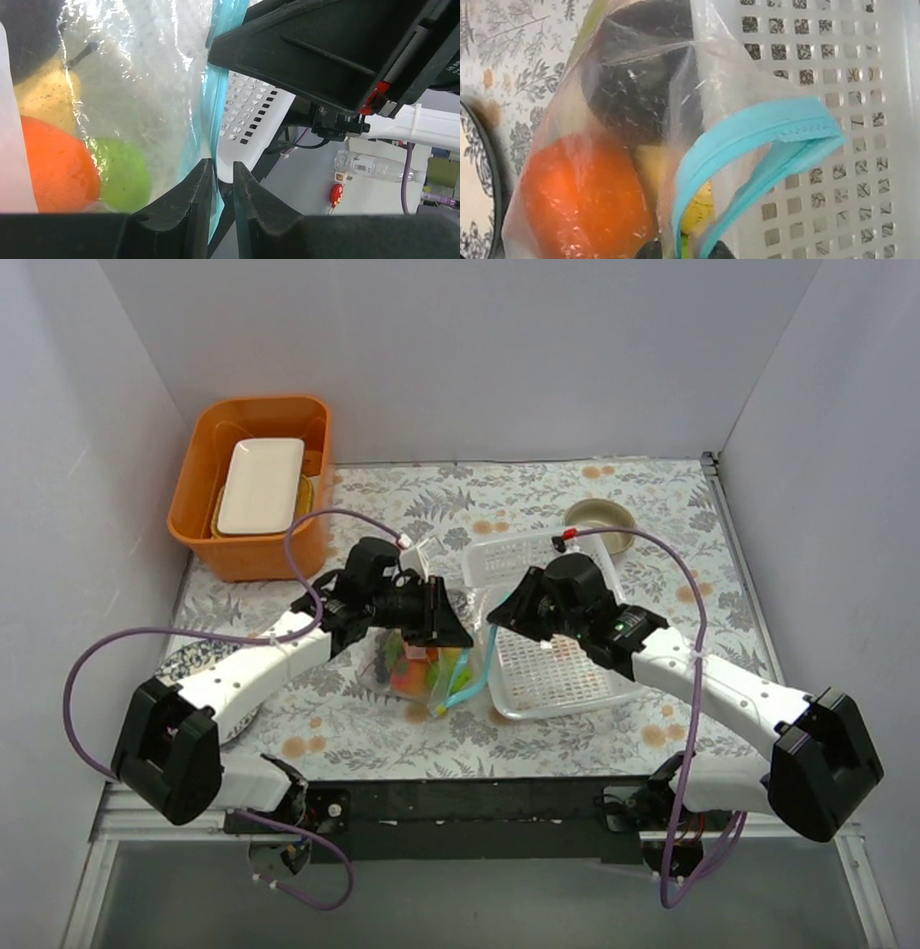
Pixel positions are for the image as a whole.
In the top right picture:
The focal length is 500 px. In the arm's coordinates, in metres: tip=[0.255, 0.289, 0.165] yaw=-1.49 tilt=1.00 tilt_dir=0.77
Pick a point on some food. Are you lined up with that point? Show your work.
Food: at (580, 209)
Spot straight below the gripper: (851, 205)
Offset right in the image: about -0.096 m
Offset up in the image: about -0.004 m
Image right, in the arm's axes = (cos(yaw), sin(yaw)) = (cos(-1.49), sin(-1.49)) = (0.081, -0.997)
Image up, in the arm's axes = (-sin(yaw), cos(yaw)) = (0.997, 0.081)
Move = offset right * image right + offset up * image up = -0.096 * (0.081, -0.997) + (-0.004) * (0.997, 0.081) = (-0.012, 0.095) m
Target = tip + move = (0.255, 0.289) + (-0.012, 0.095) = (0.243, 0.384) m
Length of the move = sqrt((-0.012)^2 + 0.095^2) = 0.096 m
Lined up (within 0.02 m)? 0.096 >= 0.02, so no
